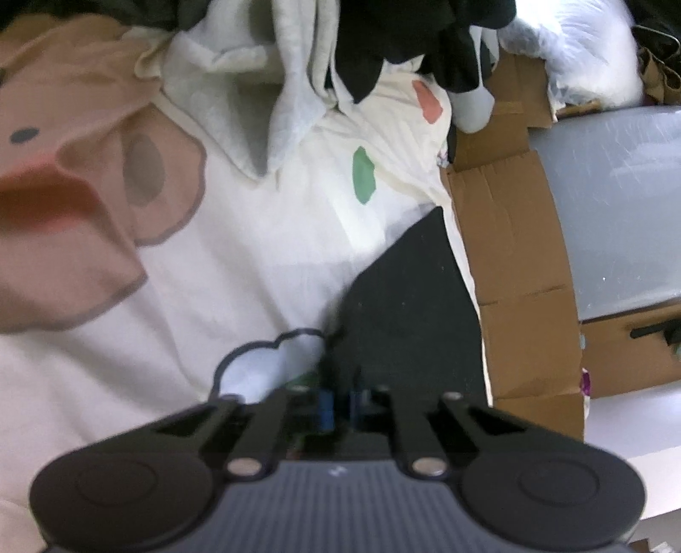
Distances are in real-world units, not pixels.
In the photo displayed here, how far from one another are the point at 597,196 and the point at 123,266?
30.68 inches

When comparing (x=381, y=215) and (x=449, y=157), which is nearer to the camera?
(x=381, y=215)

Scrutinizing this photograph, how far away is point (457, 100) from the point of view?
416 millimetres

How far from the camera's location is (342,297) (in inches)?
8.05

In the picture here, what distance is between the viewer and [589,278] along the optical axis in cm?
52.0

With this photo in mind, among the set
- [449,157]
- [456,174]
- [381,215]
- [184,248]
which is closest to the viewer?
[184,248]

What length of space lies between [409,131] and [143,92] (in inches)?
13.13

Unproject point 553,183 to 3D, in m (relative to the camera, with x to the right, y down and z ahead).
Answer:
(0.475, -0.246, 0.536)

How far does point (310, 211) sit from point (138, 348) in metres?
0.14

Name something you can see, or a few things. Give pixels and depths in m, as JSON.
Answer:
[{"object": "black garment", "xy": [409, 298], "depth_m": 0.256}, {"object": "cream bedspread", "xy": [264, 264], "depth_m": 0.156}]

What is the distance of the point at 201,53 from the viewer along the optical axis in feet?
0.33

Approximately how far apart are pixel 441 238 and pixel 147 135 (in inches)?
12.40

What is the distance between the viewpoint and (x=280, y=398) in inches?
3.58

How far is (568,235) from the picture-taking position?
535mm

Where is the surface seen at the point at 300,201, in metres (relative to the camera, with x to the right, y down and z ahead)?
(-0.024, -0.058, 0.187)

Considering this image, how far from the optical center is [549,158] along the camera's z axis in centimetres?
53.1

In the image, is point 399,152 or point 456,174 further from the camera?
point 456,174

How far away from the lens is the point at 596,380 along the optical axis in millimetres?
684
